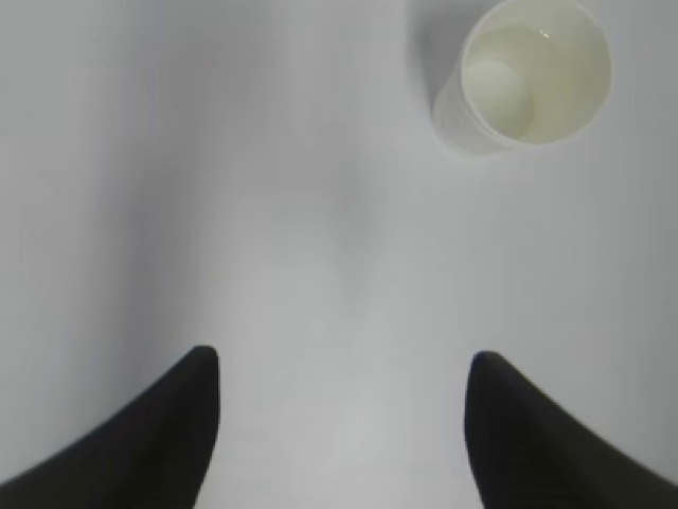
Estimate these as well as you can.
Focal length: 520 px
**Depth reading at the surface at (x=617, y=153)?**
~33.5 cm

**What's the depth to the surface at (x=578, y=319)?**
~32.7 cm

**Distance of the surface at (x=629, y=125) from the lens?**
~33.6 cm

